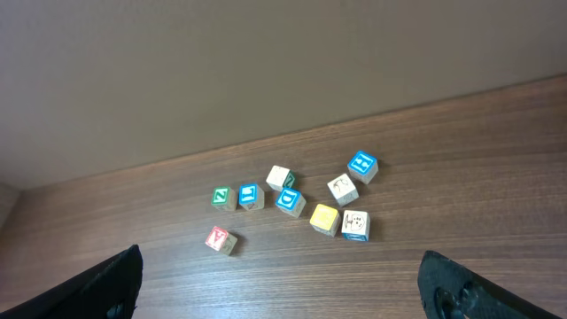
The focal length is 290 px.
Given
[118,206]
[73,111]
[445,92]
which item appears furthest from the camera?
[118,206]

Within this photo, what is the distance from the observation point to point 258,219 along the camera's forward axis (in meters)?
0.46

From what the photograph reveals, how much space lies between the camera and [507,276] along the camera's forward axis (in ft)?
1.00

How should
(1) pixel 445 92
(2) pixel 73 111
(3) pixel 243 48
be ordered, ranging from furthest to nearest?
(2) pixel 73 111 → (1) pixel 445 92 → (3) pixel 243 48

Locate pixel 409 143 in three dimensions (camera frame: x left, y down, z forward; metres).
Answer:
(-0.194, -0.022, 0.430)

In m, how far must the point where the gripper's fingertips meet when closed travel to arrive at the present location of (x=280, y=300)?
0.32

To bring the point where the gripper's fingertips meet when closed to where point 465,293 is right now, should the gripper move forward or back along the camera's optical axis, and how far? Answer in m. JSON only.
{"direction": "back", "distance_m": 0.023}

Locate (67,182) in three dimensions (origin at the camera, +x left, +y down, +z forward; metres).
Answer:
(0.532, 0.059, 0.711)

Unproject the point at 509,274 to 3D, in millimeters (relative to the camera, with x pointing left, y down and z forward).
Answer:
(-246, 124, 305)

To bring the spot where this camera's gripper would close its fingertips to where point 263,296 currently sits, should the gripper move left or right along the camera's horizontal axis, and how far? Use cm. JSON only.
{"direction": "left", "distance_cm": 2.3}

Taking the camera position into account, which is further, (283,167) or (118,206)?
(118,206)

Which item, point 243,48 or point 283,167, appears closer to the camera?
point 243,48

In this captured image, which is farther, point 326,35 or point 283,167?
point 283,167

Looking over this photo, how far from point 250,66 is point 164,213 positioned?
32.0 cm

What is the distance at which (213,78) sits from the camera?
1.379ft

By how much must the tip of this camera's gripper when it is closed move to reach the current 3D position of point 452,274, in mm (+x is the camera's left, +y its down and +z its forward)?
(-47, -3, -17)

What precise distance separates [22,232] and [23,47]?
0.51 m

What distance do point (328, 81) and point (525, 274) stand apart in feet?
1.07

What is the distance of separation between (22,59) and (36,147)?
264 mm

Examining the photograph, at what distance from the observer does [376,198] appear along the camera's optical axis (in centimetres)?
40.4

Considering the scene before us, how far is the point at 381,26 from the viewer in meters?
0.34

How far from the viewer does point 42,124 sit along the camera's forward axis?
1.702 feet

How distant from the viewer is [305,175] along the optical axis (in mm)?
468

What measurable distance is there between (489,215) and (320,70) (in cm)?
28.1

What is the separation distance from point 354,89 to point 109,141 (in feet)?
1.55

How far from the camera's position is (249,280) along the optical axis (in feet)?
1.34

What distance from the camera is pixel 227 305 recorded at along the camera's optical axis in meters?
0.40
